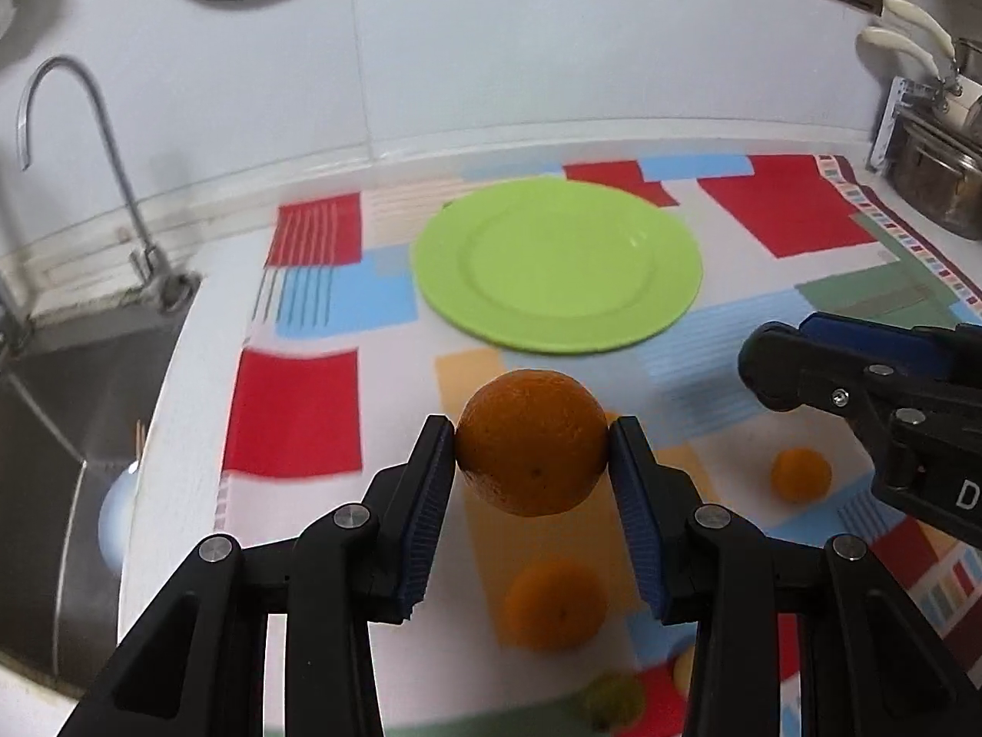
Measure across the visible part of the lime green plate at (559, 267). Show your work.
Physical size ≈ 21.4 cm
Edge pixels: (415, 243), (697, 290)
Size in pixels = √((697 - 415)² + (290 - 243)²) = 286 px
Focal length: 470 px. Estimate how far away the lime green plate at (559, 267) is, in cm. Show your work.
Depth = focal length · physical size / size in pixels = 470 · 21.4 / 286 = 35.2 cm
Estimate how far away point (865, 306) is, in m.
0.337
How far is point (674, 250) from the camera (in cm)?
36.2
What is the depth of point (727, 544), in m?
0.069
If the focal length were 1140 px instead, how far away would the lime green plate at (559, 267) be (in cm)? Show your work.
Depth = focal length · physical size / size in pixels = 1140 · 21.4 / 286 = 85.3 cm
